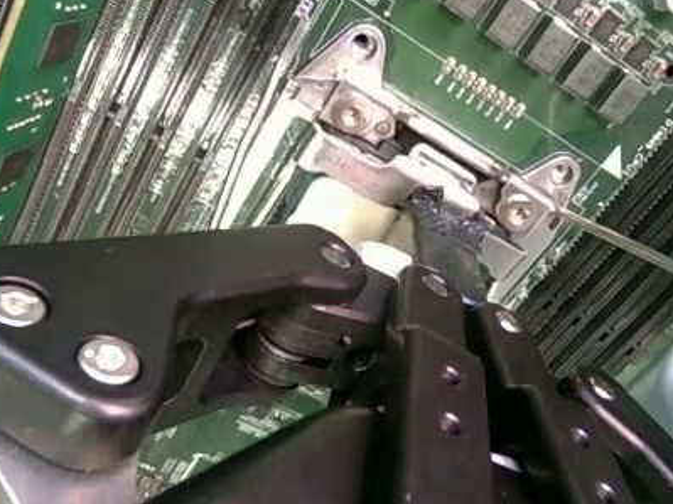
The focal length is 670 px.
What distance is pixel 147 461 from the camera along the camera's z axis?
0.685 feet

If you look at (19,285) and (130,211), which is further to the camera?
(130,211)

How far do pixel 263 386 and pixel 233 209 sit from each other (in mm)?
64

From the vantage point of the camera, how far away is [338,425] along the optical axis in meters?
0.082

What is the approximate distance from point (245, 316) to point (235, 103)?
0.067m

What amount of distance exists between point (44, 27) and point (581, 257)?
0.418 feet

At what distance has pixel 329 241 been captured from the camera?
11.7 cm

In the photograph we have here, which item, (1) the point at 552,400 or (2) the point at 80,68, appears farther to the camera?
(2) the point at 80,68

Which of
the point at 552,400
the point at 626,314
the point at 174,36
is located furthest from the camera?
the point at 626,314

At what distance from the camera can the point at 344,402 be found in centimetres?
11.4

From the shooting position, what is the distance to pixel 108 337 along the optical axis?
0.240 feet

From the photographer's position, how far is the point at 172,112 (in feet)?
0.495

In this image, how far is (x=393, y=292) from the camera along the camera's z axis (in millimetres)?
119

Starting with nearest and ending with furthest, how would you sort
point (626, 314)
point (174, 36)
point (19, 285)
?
point (19, 285) → point (174, 36) → point (626, 314)

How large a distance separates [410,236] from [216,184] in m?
0.047

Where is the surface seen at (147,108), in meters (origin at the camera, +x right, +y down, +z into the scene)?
(-0.041, -0.031, 0.150)

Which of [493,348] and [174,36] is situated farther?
[174,36]

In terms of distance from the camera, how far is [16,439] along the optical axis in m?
0.069

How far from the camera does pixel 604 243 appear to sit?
16.4 centimetres

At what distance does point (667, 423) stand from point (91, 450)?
0.159m

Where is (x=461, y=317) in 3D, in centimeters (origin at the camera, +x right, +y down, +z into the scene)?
(2.2, 1.1, 11.5)

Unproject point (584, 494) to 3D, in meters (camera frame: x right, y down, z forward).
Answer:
(0.030, 0.029, 0.078)

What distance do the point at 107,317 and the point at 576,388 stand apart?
0.078m
